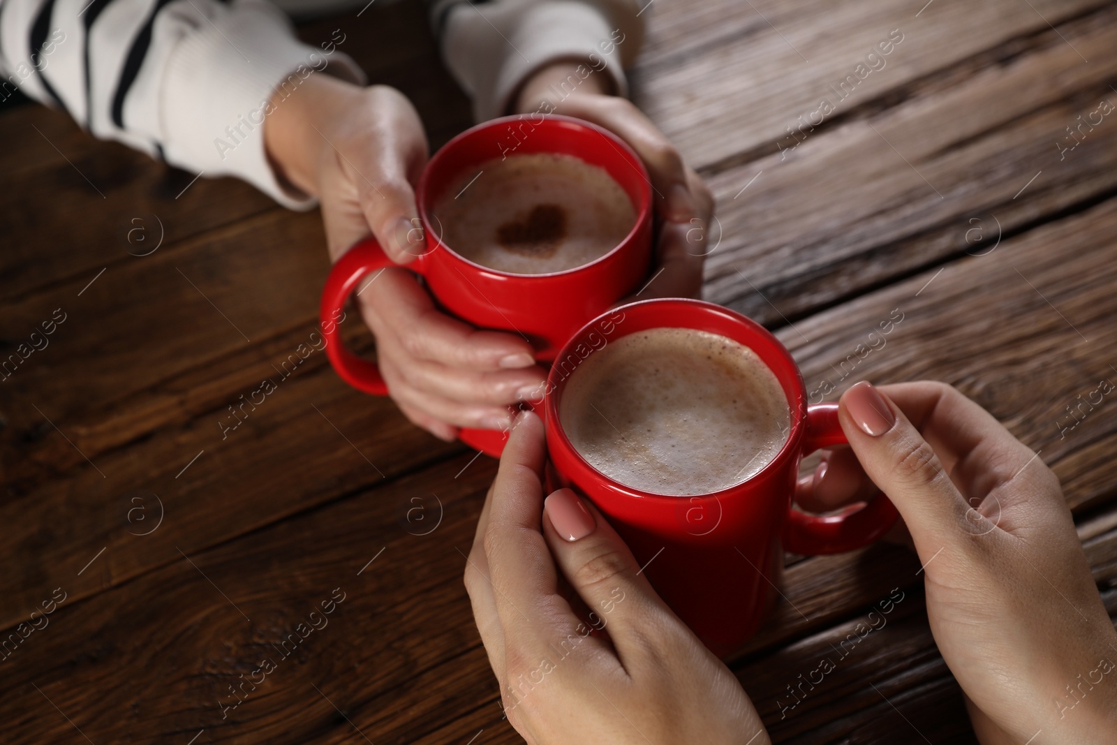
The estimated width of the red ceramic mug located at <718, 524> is 7.8 centimetres.
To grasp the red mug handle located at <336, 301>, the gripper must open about 3.4 centimetres.
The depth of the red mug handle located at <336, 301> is 49.2 centimetres.
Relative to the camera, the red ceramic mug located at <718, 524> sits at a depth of 39.7 centimetres.
